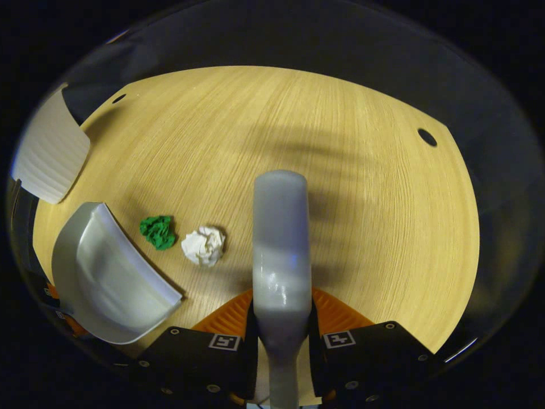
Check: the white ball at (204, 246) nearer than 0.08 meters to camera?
no

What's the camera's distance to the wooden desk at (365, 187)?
19.9 centimeters

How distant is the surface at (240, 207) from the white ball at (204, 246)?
6.1 centimeters

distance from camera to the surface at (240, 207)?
18.7 centimeters

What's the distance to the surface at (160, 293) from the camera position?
15.0 centimeters

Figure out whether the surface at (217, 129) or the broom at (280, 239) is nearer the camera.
the broom at (280, 239)

